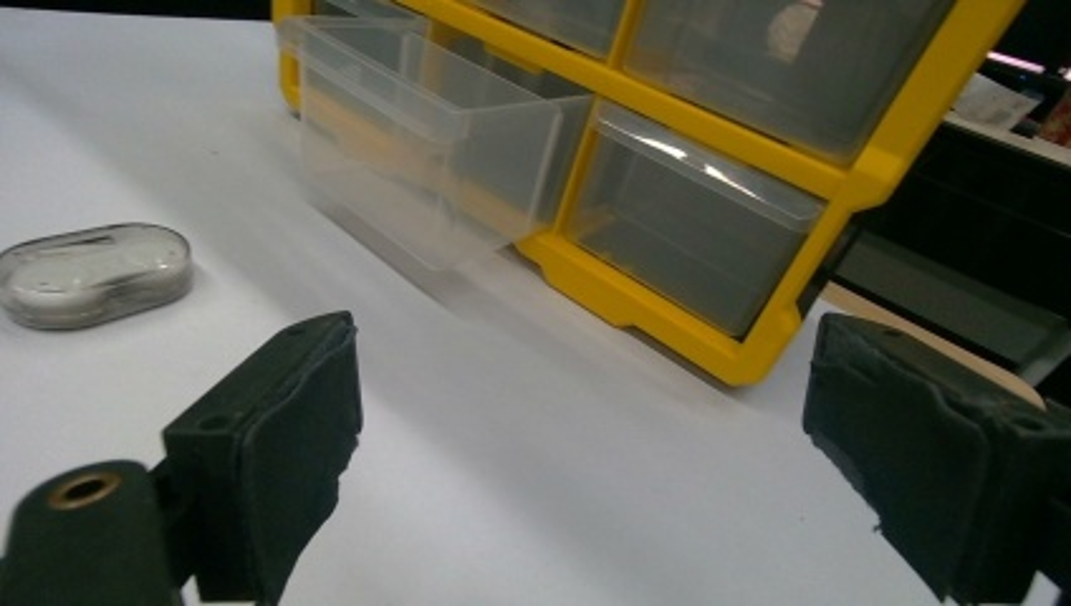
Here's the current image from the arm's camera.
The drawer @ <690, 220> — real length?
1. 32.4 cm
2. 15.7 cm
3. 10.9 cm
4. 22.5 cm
3.
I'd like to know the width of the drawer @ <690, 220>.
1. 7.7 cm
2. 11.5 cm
1.
